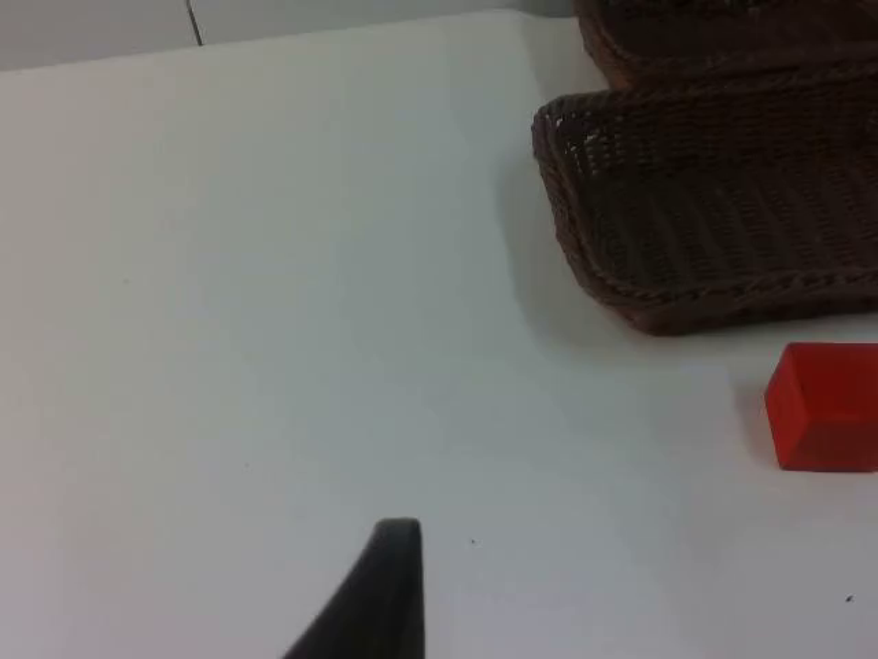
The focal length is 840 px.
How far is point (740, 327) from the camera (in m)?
0.508
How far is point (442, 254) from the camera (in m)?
0.557
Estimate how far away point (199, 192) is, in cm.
60.7
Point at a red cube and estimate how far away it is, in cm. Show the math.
Location: (823, 408)
Edges: (821, 343), (821, 471)
Apparent size = 471 − 343 = 128 px
True size ≈ 6.6 cm
Distance from the camera = focal length × true size / apparent size = 840 × 6.6 / 128 = 43.3 cm
